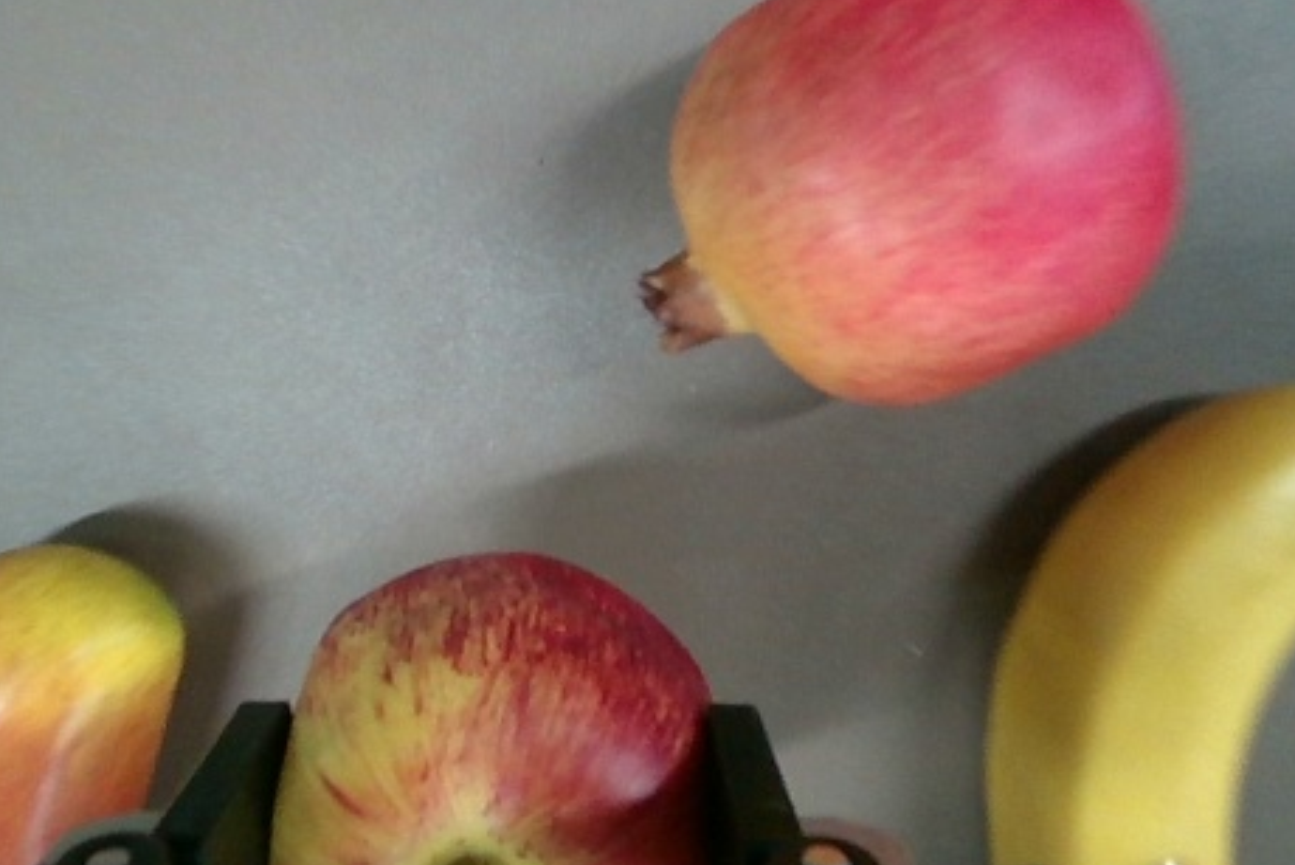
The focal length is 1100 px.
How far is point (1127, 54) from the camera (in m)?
0.15
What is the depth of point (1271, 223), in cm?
21.0
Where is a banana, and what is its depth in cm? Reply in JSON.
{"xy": [1178, 590], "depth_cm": 18.6}
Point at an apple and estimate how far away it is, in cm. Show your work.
Position in the image: (488, 815)
Edges: (280, 797), (702, 797)
Span in pixels = 702 - 280 = 422 px
True span ≈ 5.5 cm
Depth = focal length × true span / span in pixels = 1100 × 5.5 / 422 = 14.3 cm
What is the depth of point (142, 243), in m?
0.23
